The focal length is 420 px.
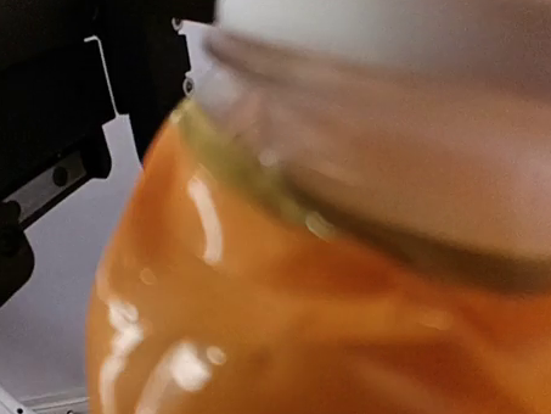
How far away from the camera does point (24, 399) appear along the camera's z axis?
1.594ft

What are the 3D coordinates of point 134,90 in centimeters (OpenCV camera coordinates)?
(-4.0, -3.2, 10.9)

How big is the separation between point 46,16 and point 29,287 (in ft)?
1.488

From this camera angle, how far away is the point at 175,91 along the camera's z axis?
4.38 inches

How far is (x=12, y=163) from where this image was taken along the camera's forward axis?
85 millimetres

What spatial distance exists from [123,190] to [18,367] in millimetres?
317

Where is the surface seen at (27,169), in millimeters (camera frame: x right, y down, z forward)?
(-61, -10, 90)

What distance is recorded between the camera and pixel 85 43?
9.9 cm

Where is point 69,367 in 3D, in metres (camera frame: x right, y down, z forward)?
(-0.287, 0.216, 0.495)

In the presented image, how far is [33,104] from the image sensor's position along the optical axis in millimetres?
88

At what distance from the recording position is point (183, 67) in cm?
11.0

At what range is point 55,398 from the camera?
19.35 inches

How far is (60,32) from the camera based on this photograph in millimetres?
87

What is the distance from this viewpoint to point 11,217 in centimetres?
8.1

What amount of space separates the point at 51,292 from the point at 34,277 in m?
0.029

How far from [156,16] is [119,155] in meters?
0.329

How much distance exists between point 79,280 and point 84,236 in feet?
0.203
